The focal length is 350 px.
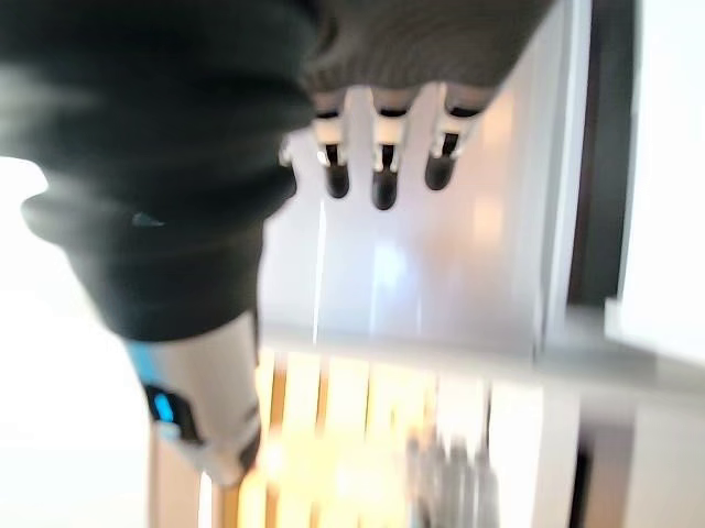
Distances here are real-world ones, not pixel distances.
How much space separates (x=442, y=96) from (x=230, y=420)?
11.4 centimetres

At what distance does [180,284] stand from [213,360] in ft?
0.072

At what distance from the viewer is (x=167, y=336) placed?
7.1cm

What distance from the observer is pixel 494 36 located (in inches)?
2.93

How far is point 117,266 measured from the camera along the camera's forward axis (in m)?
0.061

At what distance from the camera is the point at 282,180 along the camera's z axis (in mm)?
65

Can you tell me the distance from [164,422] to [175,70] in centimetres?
7.9

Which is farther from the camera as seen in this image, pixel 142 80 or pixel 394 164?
pixel 394 164

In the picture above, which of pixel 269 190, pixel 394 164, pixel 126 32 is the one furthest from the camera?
pixel 394 164

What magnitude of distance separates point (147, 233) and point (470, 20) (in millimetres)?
74

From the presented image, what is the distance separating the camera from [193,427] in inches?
3.49

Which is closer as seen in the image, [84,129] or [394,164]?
[84,129]

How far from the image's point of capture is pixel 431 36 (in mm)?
72

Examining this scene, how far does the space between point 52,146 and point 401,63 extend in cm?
7.0

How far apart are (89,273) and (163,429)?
4.7cm

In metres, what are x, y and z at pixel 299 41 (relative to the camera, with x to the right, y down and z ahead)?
(-0.006, -0.036, 0.053)

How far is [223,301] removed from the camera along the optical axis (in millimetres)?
71

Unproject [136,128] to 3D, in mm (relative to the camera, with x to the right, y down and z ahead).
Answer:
(-28, -21, 48)

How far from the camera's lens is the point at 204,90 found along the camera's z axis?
0.158ft

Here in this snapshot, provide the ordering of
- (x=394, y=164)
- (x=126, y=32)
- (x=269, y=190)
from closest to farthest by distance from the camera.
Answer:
(x=126, y=32) → (x=269, y=190) → (x=394, y=164)

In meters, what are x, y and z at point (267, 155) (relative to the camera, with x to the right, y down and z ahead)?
(-0.012, -0.022, 0.060)

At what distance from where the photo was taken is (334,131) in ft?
0.493
